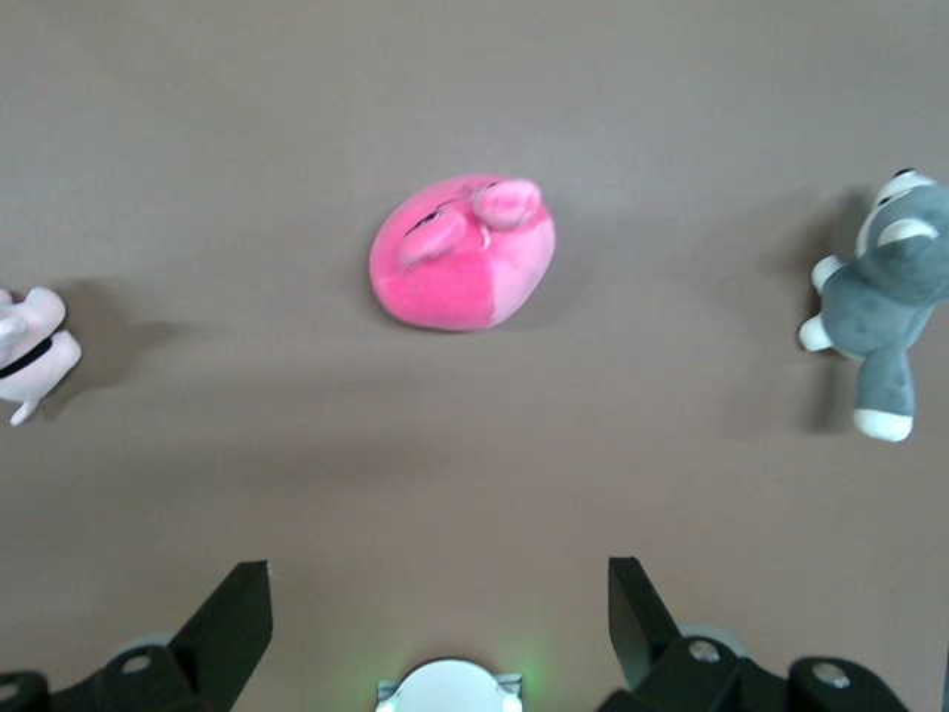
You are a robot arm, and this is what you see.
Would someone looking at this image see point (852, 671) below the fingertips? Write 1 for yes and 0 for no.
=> 1
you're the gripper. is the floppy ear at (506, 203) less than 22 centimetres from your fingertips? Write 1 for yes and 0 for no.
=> 0
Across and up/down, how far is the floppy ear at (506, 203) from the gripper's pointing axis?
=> right: 3.7 centimetres and up: 14.9 centimetres
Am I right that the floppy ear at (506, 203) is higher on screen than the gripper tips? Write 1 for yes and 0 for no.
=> 1
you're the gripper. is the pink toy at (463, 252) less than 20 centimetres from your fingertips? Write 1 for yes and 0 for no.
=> 0
